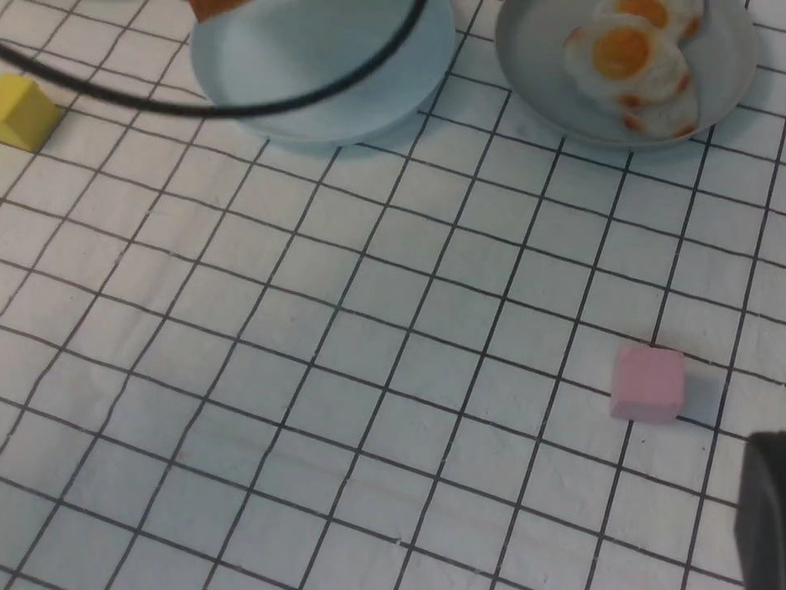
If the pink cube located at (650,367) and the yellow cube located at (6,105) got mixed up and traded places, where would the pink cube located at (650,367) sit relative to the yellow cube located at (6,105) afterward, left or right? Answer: Left.
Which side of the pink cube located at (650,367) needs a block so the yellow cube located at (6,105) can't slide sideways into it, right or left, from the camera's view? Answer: Left.
